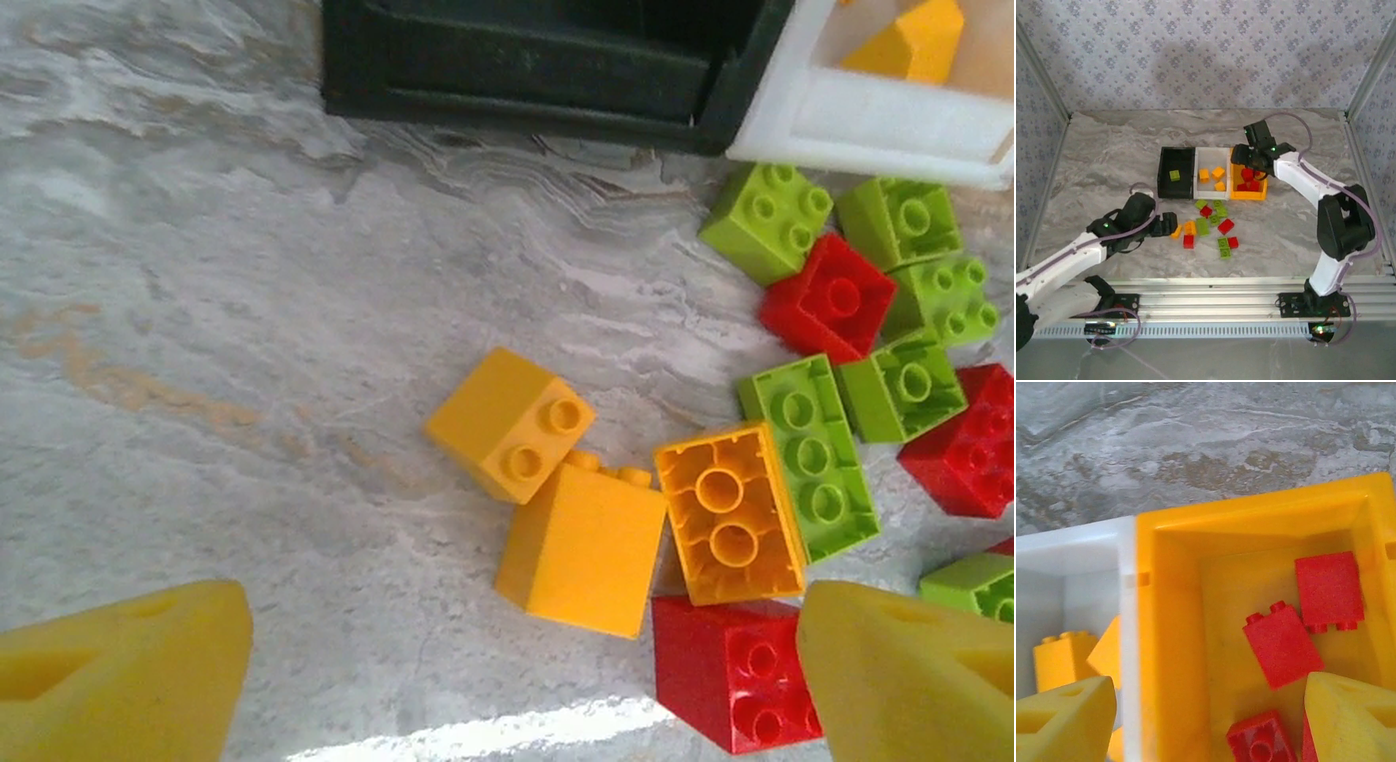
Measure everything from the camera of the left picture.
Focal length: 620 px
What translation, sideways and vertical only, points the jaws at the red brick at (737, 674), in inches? right by 2.2, then down by 2.5
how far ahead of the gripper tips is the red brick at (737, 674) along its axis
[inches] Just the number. 1.7
